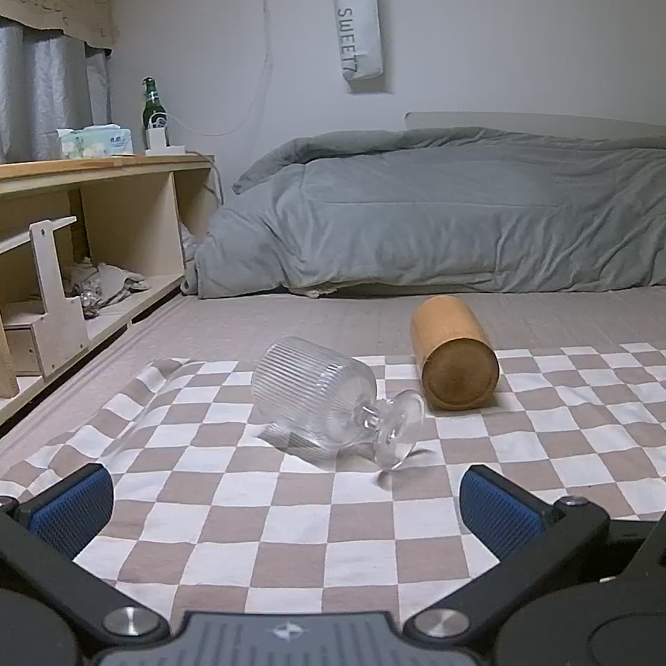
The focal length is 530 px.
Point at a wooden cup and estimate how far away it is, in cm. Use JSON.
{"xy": [457, 364], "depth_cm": 43.8}
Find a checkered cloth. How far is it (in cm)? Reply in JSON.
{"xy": [226, 516], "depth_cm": 33.9}
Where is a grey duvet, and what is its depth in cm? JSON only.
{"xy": [461, 208], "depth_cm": 110.6}
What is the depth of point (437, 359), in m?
0.438
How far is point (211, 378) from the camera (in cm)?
55.7
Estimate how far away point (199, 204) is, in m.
1.534
